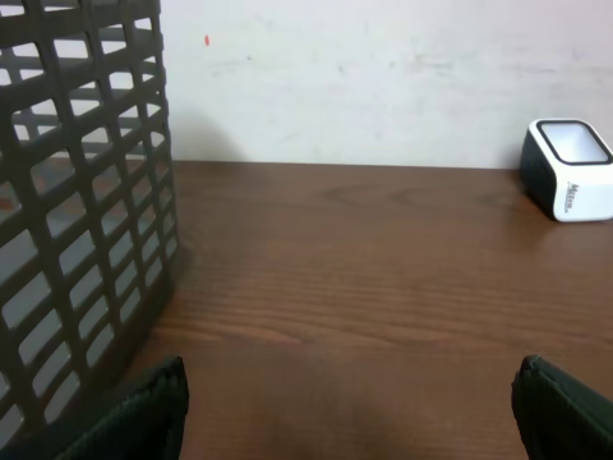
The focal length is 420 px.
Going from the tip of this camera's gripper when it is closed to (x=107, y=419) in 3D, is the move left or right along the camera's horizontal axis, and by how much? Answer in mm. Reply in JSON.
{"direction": "left", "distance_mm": 40}

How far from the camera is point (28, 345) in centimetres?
21.0

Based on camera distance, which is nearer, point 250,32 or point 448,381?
point 448,381

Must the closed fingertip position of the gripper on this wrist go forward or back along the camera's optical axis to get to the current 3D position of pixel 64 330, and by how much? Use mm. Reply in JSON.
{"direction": "forward", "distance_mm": 129}

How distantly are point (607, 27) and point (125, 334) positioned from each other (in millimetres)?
626

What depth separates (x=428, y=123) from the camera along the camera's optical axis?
1.886ft

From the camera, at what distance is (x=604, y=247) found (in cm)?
41.3

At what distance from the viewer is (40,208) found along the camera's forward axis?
195 mm

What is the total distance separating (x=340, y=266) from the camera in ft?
1.33

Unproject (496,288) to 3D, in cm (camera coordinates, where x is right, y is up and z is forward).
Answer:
(17.6, -5.4, 36.8)

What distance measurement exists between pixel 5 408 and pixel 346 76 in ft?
1.64

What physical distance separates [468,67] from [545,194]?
0.20 metres

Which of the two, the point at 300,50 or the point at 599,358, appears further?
the point at 300,50

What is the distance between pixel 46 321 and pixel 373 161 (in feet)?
1.58

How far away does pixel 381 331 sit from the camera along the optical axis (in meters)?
0.33

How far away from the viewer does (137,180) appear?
280 millimetres

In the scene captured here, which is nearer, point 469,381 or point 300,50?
point 469,381

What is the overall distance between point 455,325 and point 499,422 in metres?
0.09

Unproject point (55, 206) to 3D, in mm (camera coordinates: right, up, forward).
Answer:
(-116, 11, 205)

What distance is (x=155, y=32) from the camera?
281mm

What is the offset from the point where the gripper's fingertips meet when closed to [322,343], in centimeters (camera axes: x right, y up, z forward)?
(0.4, -5.4, 22.9)

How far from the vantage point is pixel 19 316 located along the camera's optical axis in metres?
0.20

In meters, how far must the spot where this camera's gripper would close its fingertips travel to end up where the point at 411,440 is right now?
0.19

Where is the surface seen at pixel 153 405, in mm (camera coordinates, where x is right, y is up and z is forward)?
(-29, -34, 83)

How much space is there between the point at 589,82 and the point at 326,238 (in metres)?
0.42
